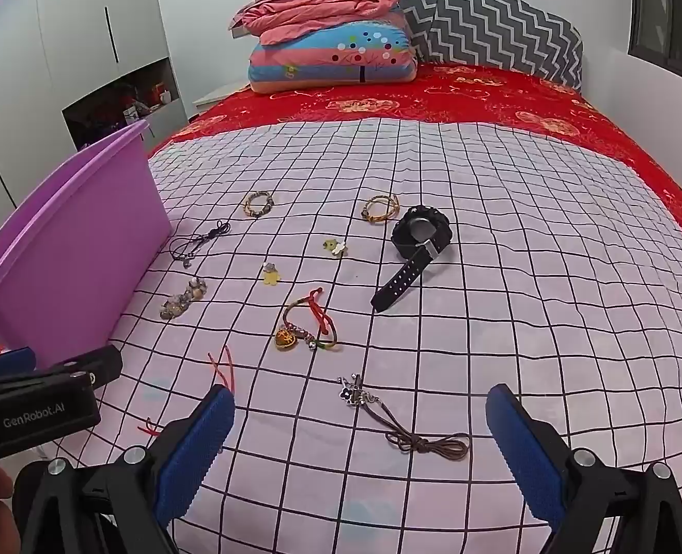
Estimate, in the real 3D scene, the distance from the grid-checked white sheet near (540, 317) to the spot at (412, 436). Round it. -> About 7 inches.
Estimate, in the real 3D scene, the distance from the spot at (381, 45) to the spot at (330, 39). Round it. -> About 7 inches.
Estimate, in the real 3D scene, the distance from the spot at (610, 201) to the spot at (209, 509). Round it. -> About 29 inches.
Estimate, in the real 3D scene, the distance from the spot at (260, 207) to the spot at (584, 340). Round it. -> About 18 inches.
i need the depth for the spot at (610, 201)
Round it. -> About 17 inches.
In this picture, how far from the camera is the grid-checked white sheet near (540, 317)? Round it. -> About 11 inches.
Relative to the camera, is the spot at (209, 509) nearer than the spot at (330, 39)? True or false? -> True.
